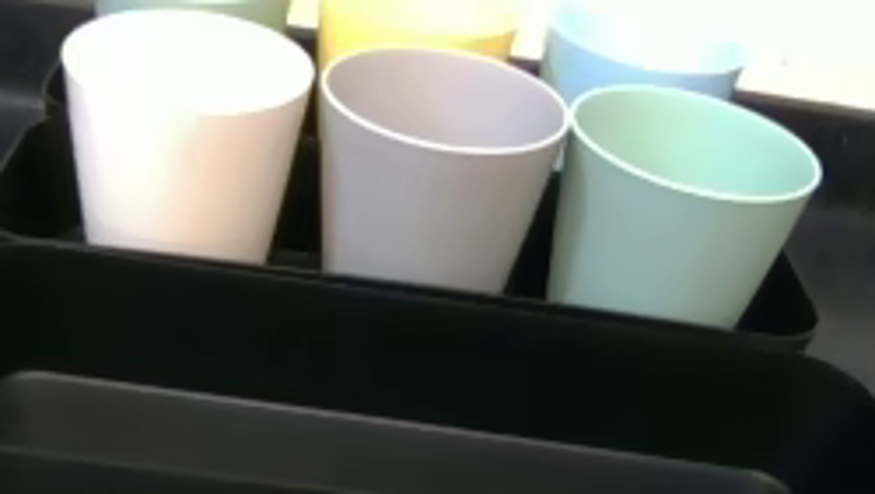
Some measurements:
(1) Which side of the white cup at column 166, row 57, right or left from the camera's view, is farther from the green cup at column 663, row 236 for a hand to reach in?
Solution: Left
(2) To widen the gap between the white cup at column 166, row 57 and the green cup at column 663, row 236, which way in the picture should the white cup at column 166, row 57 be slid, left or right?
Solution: Left
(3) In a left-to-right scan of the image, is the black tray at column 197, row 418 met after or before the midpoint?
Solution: Before
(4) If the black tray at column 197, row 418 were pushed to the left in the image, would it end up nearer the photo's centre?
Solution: No
